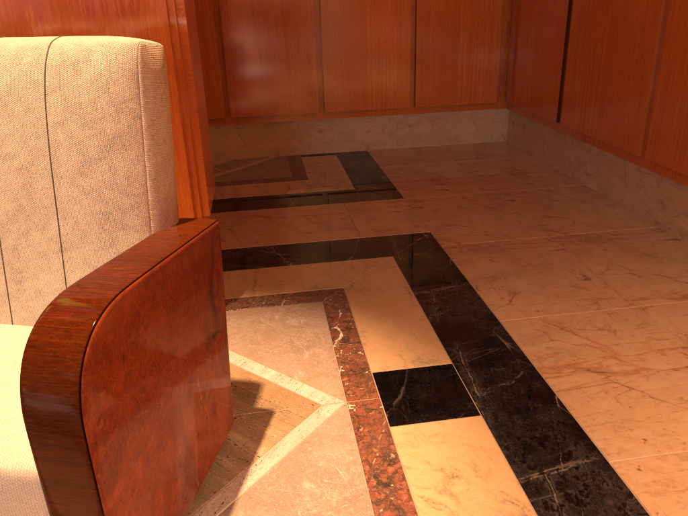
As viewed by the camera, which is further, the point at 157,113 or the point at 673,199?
the point at 673,199

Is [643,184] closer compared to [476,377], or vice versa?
[476,377]

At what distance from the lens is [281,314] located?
2.07 meters

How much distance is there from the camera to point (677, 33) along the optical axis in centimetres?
244

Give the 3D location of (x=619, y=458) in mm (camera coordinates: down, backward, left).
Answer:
(526, -1395, -646)

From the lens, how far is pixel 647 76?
2647 millimetres

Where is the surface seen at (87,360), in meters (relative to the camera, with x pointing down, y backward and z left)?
(0.18, -0.87, 0.37)

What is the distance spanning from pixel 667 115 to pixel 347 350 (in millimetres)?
1760

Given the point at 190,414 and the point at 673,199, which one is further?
the point at 673,199

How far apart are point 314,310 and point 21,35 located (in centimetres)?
122

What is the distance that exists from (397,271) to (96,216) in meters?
1.36

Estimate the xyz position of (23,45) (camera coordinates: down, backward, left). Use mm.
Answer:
(-382, -1204, 649)

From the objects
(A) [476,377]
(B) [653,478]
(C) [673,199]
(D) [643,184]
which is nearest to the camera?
(B) [653,478]

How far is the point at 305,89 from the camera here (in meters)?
3.95

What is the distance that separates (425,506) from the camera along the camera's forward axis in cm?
128

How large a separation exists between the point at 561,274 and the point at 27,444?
75.1 inches

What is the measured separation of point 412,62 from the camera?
4.02 metres

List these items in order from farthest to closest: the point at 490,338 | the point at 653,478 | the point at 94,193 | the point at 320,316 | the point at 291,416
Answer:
the point at 320,316 > the point at 490,338 > the point at 291,416 > the point at 653,478 > the point at 94,193

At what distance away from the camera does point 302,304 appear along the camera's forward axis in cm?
214

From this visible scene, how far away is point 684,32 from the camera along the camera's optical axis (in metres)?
2.40

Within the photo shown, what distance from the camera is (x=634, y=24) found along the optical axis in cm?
271

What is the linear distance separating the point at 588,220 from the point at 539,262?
59 centimetres

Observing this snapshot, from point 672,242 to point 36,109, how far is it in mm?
2450
